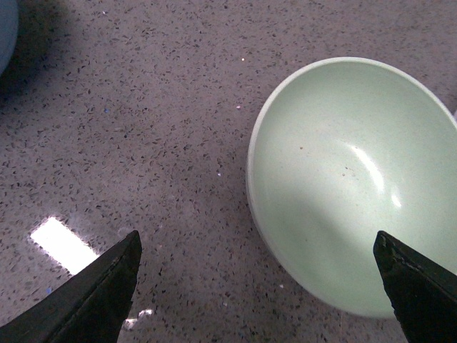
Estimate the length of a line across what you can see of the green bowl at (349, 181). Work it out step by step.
Real size: about 13.1 cm
Opposite edges: (351, 57), (351, 313)
Size in pixels = 313 - 57 = 256 px
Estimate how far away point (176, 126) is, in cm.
19.2
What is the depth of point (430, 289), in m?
0.076
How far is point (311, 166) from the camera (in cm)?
20.0
